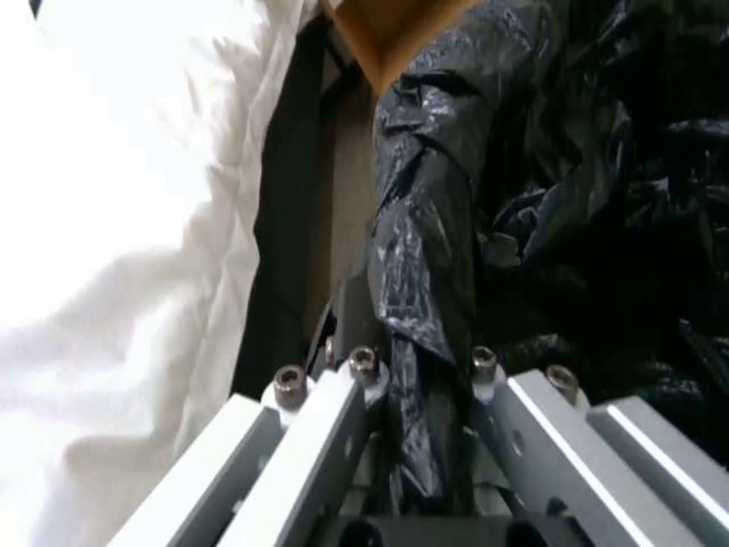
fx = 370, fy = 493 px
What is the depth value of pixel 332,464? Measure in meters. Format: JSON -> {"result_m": 0.076}
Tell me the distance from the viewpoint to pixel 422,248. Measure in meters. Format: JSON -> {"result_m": 0.102}
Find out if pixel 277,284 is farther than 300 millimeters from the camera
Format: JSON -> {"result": true}
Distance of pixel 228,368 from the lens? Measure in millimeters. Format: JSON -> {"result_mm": 354}
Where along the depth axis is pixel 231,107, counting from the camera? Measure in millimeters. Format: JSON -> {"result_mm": 494}
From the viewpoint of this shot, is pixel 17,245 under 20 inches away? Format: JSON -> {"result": true}
